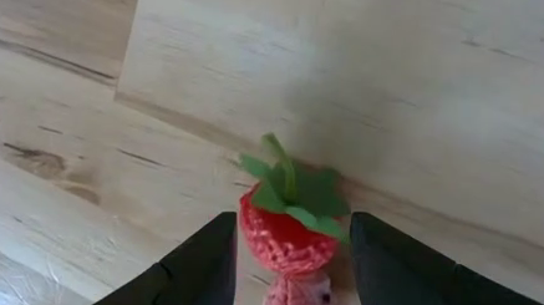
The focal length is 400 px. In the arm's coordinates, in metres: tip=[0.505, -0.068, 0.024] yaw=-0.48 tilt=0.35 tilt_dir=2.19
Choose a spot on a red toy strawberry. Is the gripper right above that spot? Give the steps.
Red toy strawberry: pixel (293, 204)
Going straight down, the gripper lands at: (307, 225)
Gap right in the image ~ -0.005 m
Gap up in the image ~ 0.004 m
Image right, in the arm's axes = (cos(yaw), sin(yaw)) = (cos(-0.48), sin(-0.48)) = (0.887, -0.462)
Image up, in the arm's axes = (-sin(yaw), cos(yaw)) = (0.462, 0.887)
Move = gap right * image right + gap up * image up = -0.005 * (0.887, -0.462) + 0.004 * (0.462, 0.887) = (-0.003, 0.006) m
Goal = tip + move = (0.505, -0.068) + (-0.003, 0.006) = (0.502, -0.062) m
Distance to move = sqrt((-0.003)**2 + 0.006**2) = 0.007 m
Lined up (within 0.02 m)? 0.007 < 0.02, so yes
